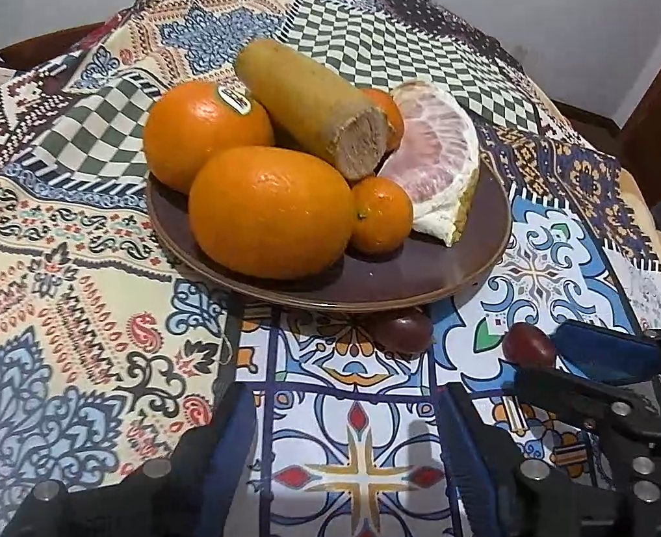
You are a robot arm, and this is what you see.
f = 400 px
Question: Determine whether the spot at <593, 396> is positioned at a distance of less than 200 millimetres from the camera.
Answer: yes

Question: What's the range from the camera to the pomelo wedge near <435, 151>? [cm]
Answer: about 20.0 centimetres

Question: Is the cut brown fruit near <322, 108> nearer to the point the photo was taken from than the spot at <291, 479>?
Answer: no

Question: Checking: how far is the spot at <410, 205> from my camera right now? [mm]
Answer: about 171 millimetres

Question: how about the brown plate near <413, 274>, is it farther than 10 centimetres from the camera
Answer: yes

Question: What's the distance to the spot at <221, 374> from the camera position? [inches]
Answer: about 5.6 inches

